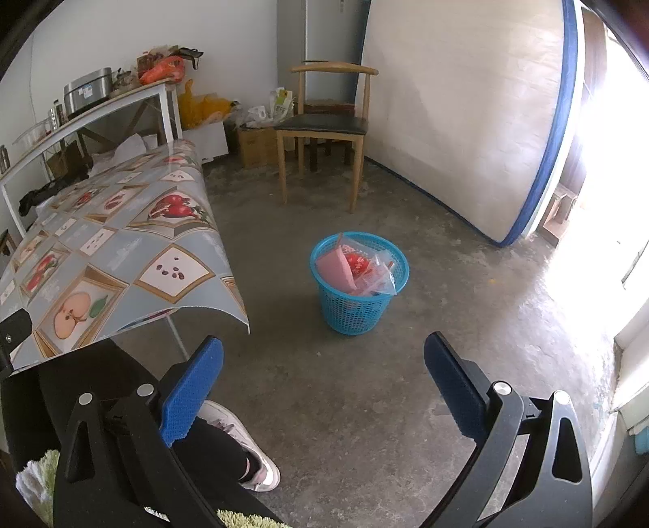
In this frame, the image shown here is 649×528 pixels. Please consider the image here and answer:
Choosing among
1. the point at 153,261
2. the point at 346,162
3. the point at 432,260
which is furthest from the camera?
the point at 346,162

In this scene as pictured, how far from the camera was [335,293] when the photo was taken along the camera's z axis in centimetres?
54.9

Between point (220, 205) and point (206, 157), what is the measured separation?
72.8 cm

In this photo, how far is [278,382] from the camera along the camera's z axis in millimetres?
602

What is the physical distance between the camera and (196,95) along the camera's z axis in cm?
160.7

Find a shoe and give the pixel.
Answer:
(269, 474)

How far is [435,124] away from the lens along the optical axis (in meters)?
1.129

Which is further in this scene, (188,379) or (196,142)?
(196,142)

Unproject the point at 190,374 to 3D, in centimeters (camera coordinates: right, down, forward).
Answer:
(-4.9, 3.9, 7.8)

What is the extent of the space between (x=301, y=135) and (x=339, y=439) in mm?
1098

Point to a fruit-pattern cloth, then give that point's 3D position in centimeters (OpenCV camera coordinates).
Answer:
[122,252], at (-24.4, -2.0, 23.5)

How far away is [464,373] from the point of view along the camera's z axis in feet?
0.245

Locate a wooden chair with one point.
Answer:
[325,126]

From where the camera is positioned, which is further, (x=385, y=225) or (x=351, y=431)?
(x=385, y=225)

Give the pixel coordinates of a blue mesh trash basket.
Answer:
(359, 280)

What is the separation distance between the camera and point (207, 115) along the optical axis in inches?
61.15

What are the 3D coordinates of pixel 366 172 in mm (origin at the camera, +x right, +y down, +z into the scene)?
(300, -641, 1575)

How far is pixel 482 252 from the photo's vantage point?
3.326 feet

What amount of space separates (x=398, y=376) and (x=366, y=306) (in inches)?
9.15

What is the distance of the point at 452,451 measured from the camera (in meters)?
0.446

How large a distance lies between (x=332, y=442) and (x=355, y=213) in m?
0.995

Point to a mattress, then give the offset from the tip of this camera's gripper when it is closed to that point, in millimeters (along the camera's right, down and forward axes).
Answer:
(467, 122), offset (744, -783, 827)
